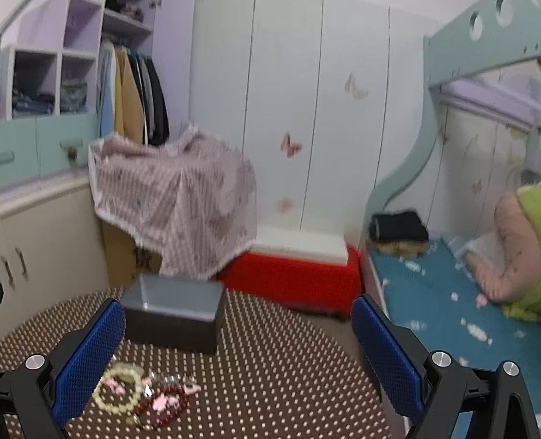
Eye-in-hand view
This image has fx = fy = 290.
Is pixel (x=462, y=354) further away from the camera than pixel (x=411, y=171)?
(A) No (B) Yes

A

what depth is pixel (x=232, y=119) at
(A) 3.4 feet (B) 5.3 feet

B

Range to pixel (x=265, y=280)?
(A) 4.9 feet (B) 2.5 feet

A

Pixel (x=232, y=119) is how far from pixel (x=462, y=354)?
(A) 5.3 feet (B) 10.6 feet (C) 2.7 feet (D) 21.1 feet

A

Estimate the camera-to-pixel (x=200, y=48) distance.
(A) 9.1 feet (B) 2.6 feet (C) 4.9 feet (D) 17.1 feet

C

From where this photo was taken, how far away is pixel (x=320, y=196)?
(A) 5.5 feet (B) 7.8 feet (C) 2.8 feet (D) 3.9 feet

A

